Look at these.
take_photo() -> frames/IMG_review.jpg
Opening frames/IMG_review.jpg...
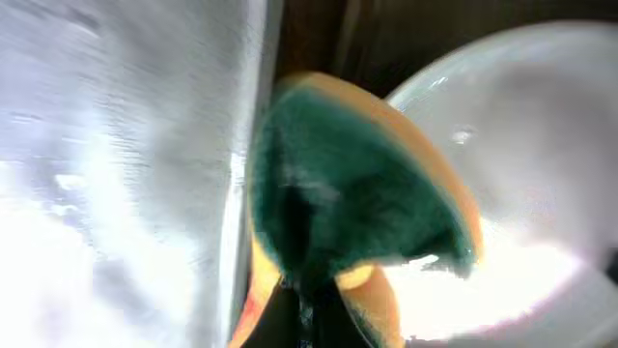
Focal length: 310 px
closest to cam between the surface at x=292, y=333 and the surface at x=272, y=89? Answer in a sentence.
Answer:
The nearer to the camera, of the surface at x=292, y=333 and the surface at x=272, y=89, is the surface at x=292, y=333.
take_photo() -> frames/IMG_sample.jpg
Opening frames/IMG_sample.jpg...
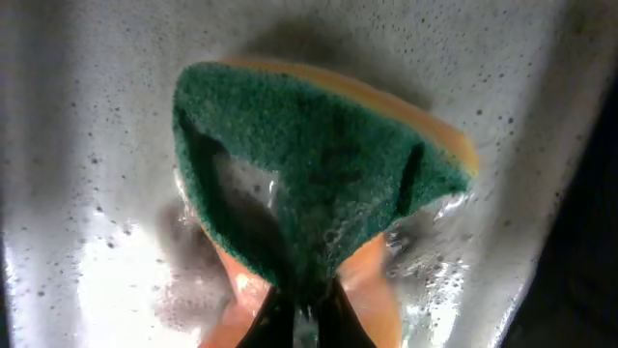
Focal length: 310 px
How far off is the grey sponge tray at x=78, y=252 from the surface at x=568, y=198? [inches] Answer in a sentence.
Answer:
The segment joining the surface at x=568, y=198 and the grey sponge tray at x=78, y=252 has a length of 6.4 inches.
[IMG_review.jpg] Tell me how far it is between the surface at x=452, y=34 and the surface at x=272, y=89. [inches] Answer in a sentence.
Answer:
The estimated distance from the surface at x=272, y=89 to the surface at x=452, y=34 is 3.1 inches.
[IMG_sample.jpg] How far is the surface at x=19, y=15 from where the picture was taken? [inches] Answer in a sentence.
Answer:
The camera depth at the surface at x=19, y=15 is 3.3 inches.
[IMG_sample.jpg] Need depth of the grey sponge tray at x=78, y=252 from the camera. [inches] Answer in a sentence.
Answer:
The camera is separated from the grey sponge tray at x=78, y=252 by 4.1 inches.
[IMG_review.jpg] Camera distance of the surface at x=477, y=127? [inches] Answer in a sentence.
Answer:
The camera depth at the surface at x=477, y=127 is 5.6 inches.
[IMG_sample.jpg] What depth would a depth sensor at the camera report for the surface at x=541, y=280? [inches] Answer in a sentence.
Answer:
The camera depth at the surface at x=541, y=280 is 4.4 inches.
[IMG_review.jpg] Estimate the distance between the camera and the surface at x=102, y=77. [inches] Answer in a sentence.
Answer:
From the lens, the surface at x=102, y=77 is about 4.9 inches away.
